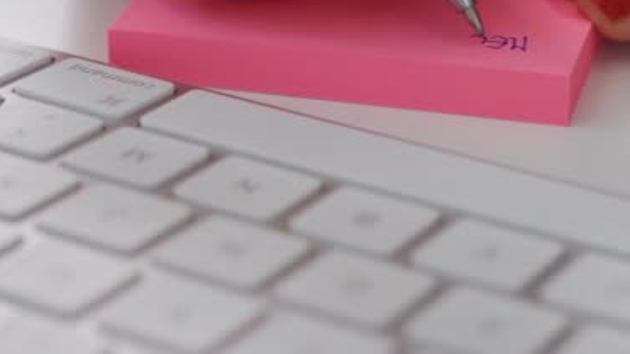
The real-world distance between the keyboard key at pixel (451, 182) and the pink sticky note at pixel (376, 39) is approximately 2.2 inches.
Weighing the keyboard key at pixel (451, 182) against the pink sticky note at pixel (376, 39) for camera distance, the nearer is the keyboard key.
